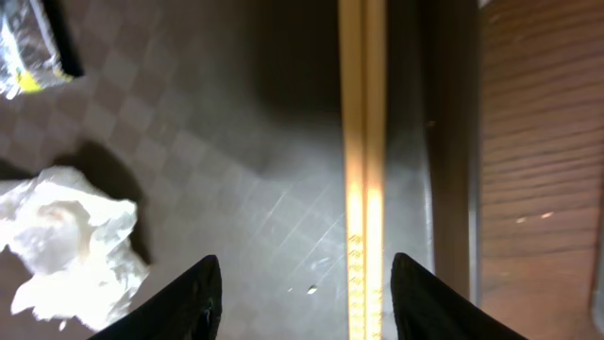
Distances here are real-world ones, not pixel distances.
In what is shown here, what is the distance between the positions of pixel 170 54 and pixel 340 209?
9.1 cm

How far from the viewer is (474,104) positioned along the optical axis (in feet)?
0.365

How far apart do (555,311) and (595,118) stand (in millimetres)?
89

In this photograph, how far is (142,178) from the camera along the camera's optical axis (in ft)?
0.442

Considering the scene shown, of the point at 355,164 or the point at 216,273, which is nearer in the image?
the point at 216,273

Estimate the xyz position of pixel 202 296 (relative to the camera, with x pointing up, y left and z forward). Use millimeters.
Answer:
(-33, 25, 78)

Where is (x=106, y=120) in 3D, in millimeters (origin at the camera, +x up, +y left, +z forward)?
(20, 81, 127)

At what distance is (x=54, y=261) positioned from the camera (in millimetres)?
119

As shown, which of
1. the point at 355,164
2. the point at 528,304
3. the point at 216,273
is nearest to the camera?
the point at 216,273

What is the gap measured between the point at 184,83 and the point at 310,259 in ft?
0.303

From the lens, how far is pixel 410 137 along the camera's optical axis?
0.117 metres

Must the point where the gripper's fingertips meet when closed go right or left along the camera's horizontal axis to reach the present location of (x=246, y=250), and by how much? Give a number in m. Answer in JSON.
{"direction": "left", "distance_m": 0.024}

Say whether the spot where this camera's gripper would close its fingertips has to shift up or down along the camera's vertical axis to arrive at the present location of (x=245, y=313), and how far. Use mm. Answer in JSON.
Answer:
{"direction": "down", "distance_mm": 38}

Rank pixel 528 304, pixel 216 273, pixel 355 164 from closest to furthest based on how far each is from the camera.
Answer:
pixel 216 273 < pixel 355 164 < pixel 528 304

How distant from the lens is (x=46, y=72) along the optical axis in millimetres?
116

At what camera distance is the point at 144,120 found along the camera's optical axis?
0.126 m

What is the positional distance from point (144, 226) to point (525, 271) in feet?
0.570

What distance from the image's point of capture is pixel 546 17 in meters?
0.101

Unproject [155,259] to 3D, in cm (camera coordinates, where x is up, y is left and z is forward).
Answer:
(-4.4, 7.0, 14.9)

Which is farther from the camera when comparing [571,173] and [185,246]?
[185,246]

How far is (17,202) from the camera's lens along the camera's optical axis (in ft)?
0.428

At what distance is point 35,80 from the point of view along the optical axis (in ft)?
0.387

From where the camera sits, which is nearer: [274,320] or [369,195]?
[369,195]

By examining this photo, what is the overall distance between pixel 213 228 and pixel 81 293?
0.185ft

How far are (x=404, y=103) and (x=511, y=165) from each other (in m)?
0.050

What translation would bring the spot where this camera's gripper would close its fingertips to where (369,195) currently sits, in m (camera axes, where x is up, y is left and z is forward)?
(0.025, -0.028, 0.024)

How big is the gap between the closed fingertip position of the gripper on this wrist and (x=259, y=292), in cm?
6.4
